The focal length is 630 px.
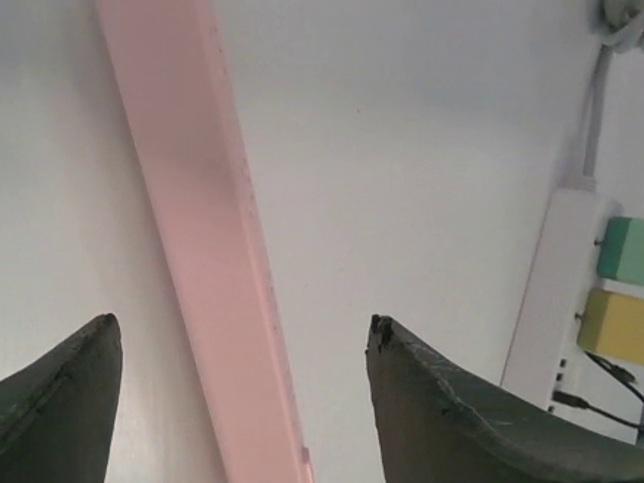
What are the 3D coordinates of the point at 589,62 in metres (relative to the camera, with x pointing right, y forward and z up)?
(0.176, 0.443, 0.119)

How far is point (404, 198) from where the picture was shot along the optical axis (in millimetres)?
320

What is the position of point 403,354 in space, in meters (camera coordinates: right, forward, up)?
(0.014, 0.117, -0.021)

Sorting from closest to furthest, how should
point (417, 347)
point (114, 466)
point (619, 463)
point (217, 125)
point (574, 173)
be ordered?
point (619, 463)
point (417, 347)
point (217, 125)
point (114, 466)
point (574, 173)

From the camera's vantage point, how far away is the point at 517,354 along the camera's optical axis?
0.432 meters

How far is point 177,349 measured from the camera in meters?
0.233

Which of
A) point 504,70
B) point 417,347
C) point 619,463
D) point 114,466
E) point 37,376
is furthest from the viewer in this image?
point 504,70

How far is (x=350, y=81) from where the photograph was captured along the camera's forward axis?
0.276 metres

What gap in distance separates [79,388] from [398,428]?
58mm

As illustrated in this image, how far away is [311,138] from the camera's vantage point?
0.869ft

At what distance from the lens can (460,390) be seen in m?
0.100

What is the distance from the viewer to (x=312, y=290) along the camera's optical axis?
28.3 centimetres

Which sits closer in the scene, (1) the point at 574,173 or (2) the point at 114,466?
(2) the point at 114,466

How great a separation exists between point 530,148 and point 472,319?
0.368ft

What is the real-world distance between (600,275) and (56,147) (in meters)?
0.364

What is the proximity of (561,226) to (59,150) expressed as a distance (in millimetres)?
341

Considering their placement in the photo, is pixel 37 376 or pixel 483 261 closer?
pixel 37 376

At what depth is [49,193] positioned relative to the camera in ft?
0.610

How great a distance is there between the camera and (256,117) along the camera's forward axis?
242mm

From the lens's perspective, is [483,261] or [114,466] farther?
[483,261]

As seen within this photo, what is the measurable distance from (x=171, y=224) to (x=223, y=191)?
20 mm

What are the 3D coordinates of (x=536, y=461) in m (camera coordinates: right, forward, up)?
(0.022, 0.068, -0.023)

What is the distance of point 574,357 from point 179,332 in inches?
11.83
